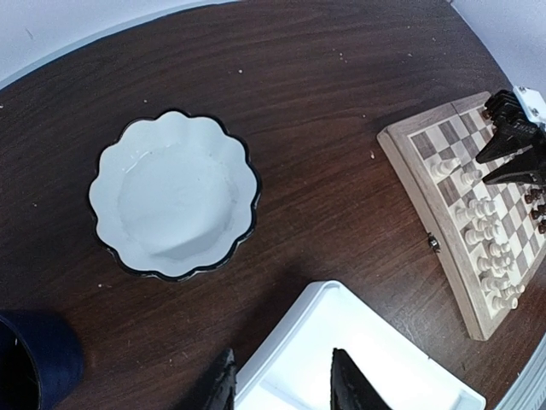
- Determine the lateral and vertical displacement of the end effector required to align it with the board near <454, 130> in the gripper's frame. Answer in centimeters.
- The in-plane displacement from the gripper axis to the board near <454, 130> amounts to 22.7 cm to the right and 5.3 cm up.
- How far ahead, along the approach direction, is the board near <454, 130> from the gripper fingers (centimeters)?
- Roughly 28.1 cm.
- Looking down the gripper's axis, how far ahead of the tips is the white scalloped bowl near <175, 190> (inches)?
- About 6.6 in.
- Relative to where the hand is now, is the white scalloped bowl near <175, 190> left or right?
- Pretty sure it's left.
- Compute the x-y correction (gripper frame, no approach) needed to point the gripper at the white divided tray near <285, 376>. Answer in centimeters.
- The gripper should go 0.2 cm to the right and 14.3 cm down.
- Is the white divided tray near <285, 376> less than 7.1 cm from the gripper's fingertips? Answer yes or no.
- No.
